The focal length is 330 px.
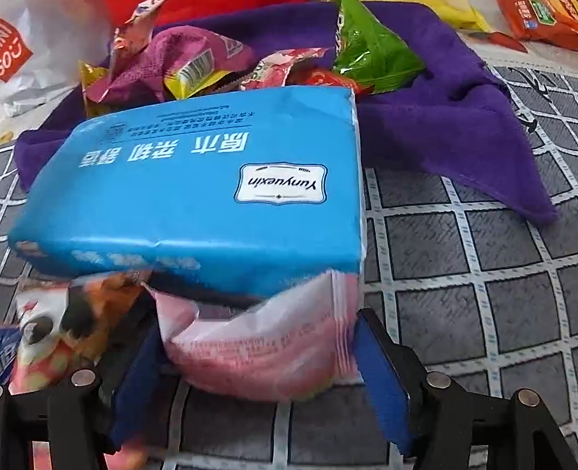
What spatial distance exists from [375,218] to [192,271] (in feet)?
0.30

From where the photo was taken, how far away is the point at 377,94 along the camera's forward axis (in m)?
0.21

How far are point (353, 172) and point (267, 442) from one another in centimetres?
9.9

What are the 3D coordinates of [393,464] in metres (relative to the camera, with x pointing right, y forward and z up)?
(0.039, 0.095, -0.082)

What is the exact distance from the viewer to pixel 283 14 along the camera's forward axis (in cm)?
27.8

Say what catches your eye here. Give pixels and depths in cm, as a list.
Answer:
- blue tissue pack [201,189]: 10.3 cm
- pink snack packet [266,346]: 9.2 cm
- rumpled purple towel [444,113]: 14.2 cm

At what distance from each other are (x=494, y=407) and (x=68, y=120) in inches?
12.69

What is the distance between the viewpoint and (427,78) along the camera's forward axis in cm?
20.3

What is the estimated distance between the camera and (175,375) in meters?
0.12

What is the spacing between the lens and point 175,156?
0.11 metres

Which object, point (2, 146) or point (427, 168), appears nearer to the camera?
point (427, 168)

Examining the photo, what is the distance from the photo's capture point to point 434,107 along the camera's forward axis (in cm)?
14.4

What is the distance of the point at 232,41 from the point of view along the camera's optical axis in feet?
0.73

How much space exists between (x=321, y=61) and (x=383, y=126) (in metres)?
0.08

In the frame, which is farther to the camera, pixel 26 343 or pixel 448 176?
pixel 448 176

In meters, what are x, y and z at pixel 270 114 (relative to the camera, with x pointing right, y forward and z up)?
(-0.007, 0.120, 0.045)

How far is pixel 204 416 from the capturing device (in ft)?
0.37

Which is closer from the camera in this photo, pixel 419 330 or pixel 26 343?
pixel 26 343
